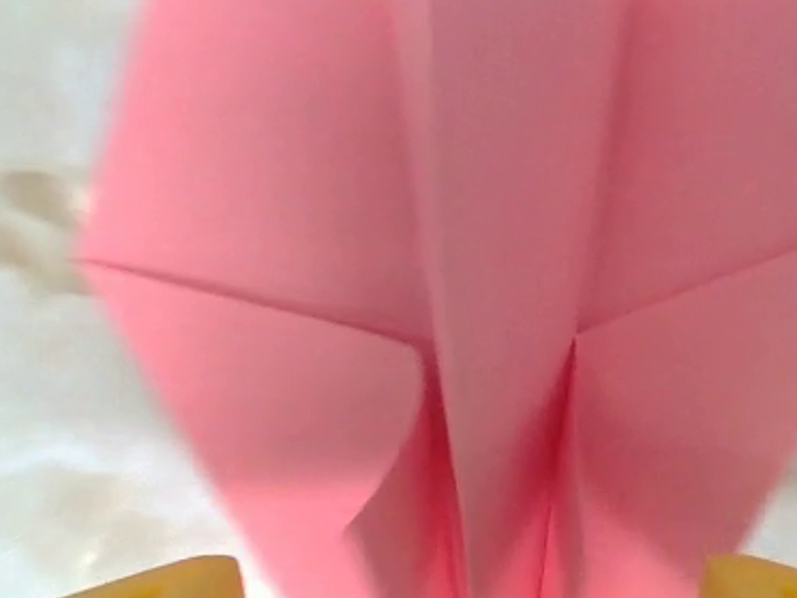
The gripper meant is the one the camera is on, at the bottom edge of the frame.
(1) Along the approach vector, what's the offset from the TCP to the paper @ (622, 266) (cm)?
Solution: 3.0cm
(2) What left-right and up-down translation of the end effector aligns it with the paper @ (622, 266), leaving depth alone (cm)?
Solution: Right: 1.9cm, then up: 2.6cm
